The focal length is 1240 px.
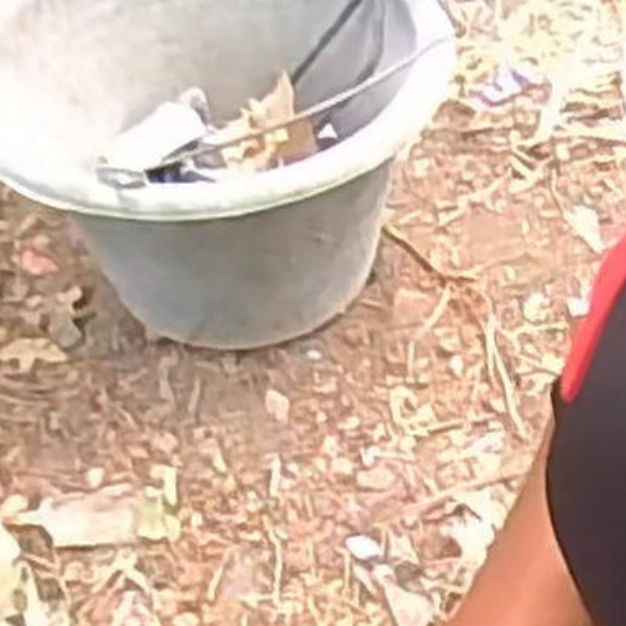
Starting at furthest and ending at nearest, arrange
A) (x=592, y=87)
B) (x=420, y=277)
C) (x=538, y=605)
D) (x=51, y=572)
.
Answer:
(x=592, y=87) → (x=420, y=277) → (x=51, y=572) → (x=538, y=605)

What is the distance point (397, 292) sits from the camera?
0.74m

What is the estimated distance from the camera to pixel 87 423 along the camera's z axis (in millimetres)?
710

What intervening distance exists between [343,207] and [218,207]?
6.9cm

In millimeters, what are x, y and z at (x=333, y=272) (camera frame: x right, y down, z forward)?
(12, -22, 698)

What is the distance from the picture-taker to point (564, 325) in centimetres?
71.3

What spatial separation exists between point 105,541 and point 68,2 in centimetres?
29.2

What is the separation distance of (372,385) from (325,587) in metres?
0.12

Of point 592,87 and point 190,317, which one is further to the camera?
point 592,87

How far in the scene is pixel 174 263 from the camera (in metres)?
0.65

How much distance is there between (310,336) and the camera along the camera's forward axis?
0.73m

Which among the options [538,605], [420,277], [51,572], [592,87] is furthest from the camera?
[592,87]

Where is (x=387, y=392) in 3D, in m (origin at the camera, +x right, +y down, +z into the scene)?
(0.042, 0.045, 0.701)

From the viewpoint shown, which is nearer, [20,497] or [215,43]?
[20,497]

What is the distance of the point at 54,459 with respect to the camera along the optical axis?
2.296 feet

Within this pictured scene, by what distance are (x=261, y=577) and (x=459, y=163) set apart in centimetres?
30.6

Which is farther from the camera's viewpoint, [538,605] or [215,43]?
[215,43]

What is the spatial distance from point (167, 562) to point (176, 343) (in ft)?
0.44

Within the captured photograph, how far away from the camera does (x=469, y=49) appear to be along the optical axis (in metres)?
0.85

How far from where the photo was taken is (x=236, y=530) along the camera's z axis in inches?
25.97

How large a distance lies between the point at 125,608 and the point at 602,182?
1.273ft

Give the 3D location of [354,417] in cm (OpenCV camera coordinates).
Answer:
(2.4, 5.8, 69.4)

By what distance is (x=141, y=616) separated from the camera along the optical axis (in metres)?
0.63
